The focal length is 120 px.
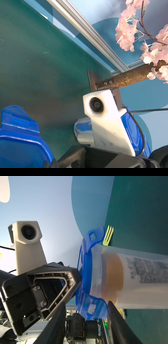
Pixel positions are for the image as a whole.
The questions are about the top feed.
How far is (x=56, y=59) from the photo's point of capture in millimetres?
339

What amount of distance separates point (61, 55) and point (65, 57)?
0.054ft

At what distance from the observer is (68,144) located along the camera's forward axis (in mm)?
297

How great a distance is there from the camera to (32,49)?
0.27m

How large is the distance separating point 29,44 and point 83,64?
23.2 cm

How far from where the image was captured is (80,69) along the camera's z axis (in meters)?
0.44

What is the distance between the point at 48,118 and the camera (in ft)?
0.86

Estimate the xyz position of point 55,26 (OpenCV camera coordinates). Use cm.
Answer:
(-9.0, -16.5, 37.5)

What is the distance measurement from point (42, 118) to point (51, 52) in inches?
6.65

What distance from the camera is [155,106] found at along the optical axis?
2.314ft

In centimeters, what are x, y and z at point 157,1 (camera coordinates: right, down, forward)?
(21.2, -24.0, 48.0)

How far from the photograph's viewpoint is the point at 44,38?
12.50 inches

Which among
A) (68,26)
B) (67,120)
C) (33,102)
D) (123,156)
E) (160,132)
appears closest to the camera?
(123,156)

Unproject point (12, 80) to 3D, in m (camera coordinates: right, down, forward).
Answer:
(-0.137, -0.007, 0.208)

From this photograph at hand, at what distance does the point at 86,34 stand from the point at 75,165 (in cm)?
42.2

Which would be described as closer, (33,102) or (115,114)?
(115,114)

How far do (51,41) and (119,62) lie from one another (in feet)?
1.51

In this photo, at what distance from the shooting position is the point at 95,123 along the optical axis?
0.502 ft

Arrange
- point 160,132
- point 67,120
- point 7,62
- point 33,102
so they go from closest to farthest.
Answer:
point 7,62 → point 33,102 → point 67,120 → point 160,132

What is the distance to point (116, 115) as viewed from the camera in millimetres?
142

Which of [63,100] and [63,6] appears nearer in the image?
[63,100]

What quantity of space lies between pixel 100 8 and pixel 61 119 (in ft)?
1.18

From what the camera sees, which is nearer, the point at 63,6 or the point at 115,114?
the point at 115,114
